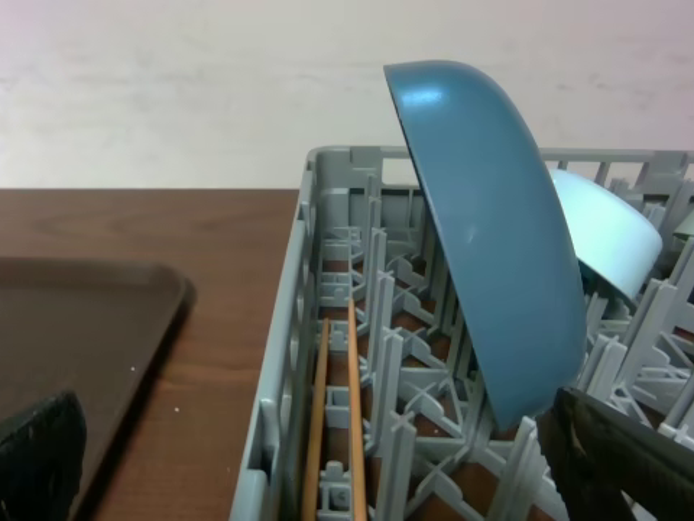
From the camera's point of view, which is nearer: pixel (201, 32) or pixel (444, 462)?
Pixel (444, 462).
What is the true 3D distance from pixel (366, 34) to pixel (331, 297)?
13 inches.
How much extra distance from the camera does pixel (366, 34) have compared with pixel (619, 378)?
8 inches.
